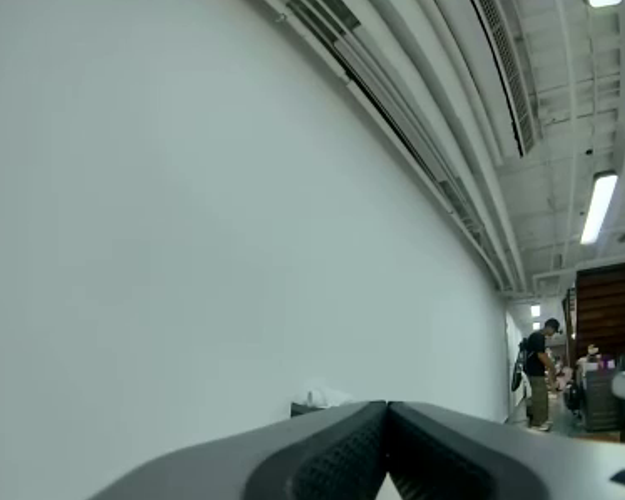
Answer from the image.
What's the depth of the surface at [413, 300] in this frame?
The depth is 132.0cm.
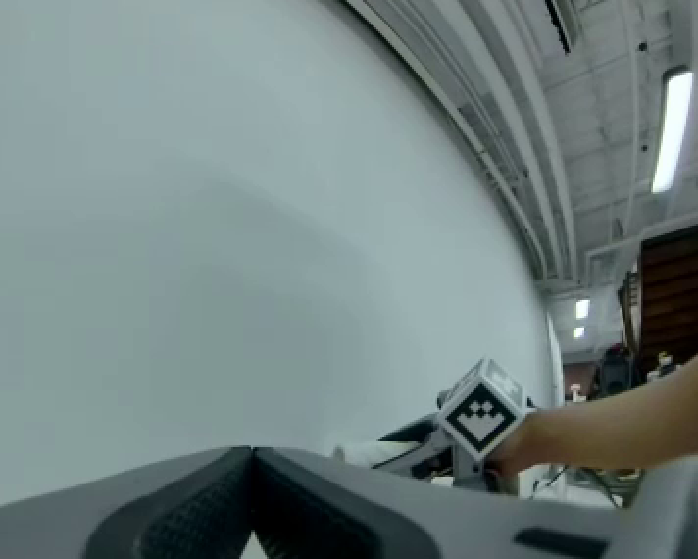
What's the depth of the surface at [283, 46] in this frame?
The depth is 57.0cm.
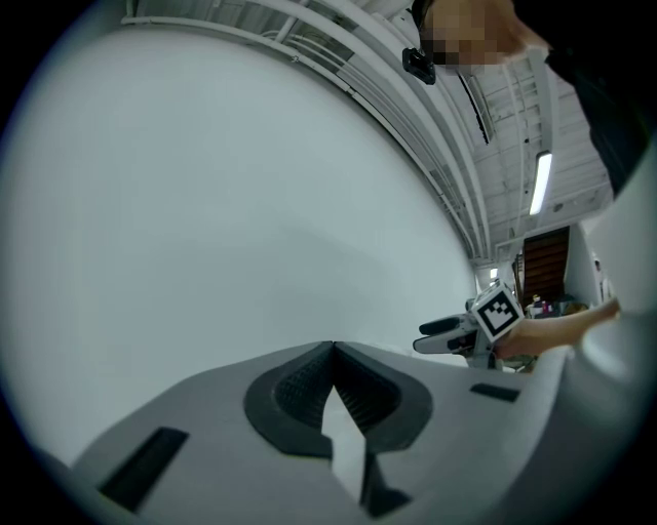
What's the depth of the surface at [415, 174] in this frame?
The depth is 123.3cm.
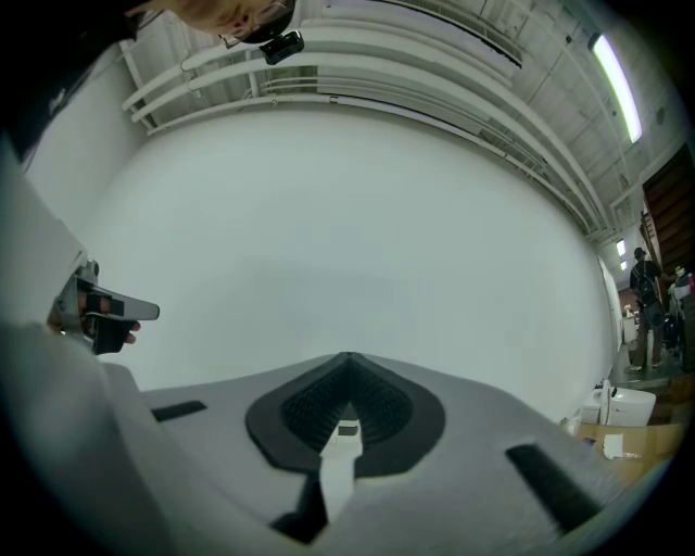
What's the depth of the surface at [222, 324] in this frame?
The depth is 35.5cm.
